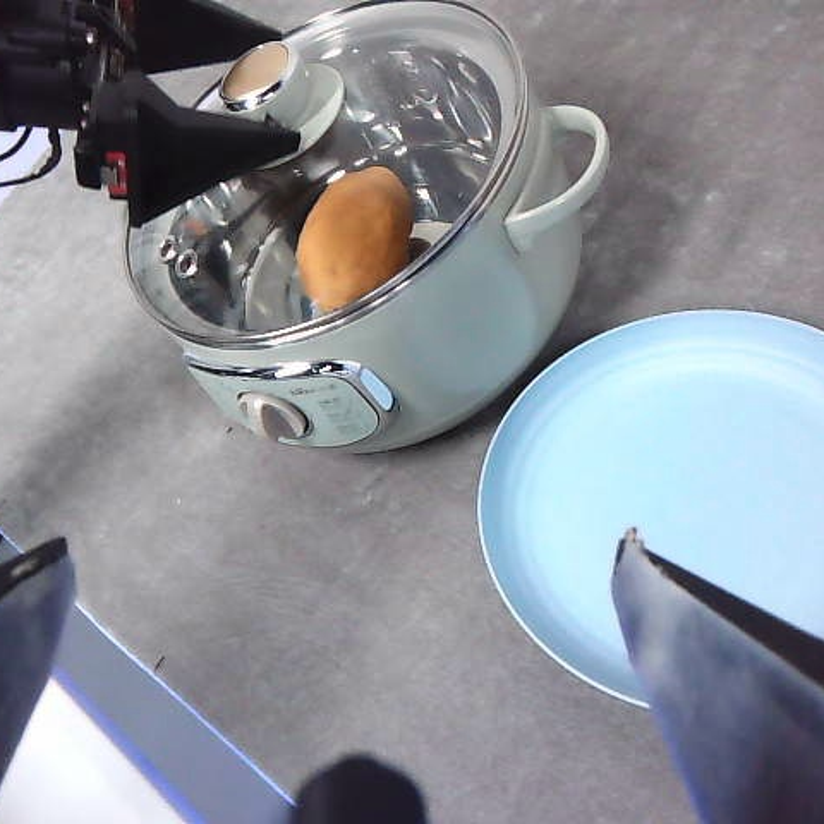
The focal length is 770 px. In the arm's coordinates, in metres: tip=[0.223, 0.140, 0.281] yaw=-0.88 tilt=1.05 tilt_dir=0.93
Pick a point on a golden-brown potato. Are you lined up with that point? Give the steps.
Golden-brown potato: pixel (354, 234)
Where the gripper would land if lowered straight down: (580, 810)
Error right in the picture ~ -0.059 m
Error up in the picture ~ 0.274 m
Picture right, in the arm's axes = (cos(yaw), sin(yaw)) = (cos(-0.88), sin(-0.88)) = (0.637, -0.771)
Picture up, in the arm's axes = (-sin(yaw), cos(yaw)) = (0.771, 0.637)
Move = error right * picture right + error up * picture up = -0.059 * (0.637, -0.771) + 0.274 * (0.771, 0.637) = (0.174, 0.220) m
Target = tip + move = (0.223, 0.140) + (0.174, 0.220) = (0.397, 0.360) m
Distance to move = sqrt(0.174**2 + 0.220**2) = 0.280 m
Lined up (within 0.02 m)? 0.280 >= 0.02, so no
